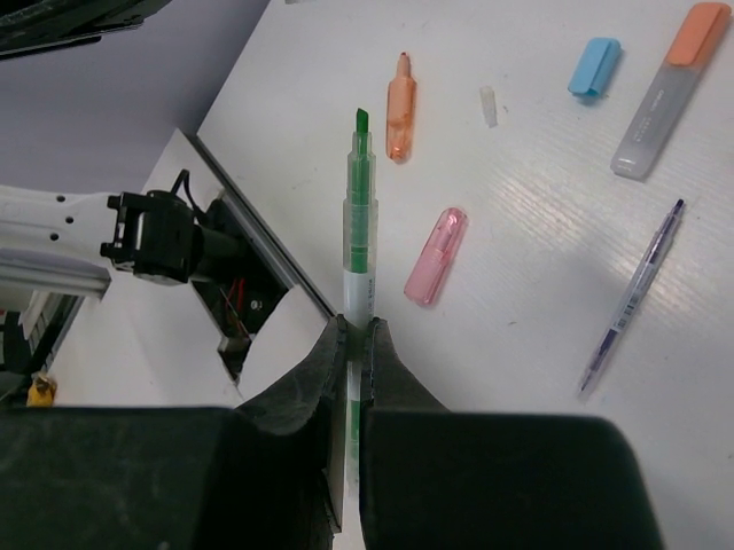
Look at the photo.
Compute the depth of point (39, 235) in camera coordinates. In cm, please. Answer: 39 cm
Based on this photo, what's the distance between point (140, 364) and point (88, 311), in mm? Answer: 223 mm
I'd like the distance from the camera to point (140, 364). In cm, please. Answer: 65 cm
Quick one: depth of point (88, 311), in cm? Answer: 79 cm
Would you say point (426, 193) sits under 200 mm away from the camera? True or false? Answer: false
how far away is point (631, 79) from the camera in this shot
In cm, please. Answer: 32 cm
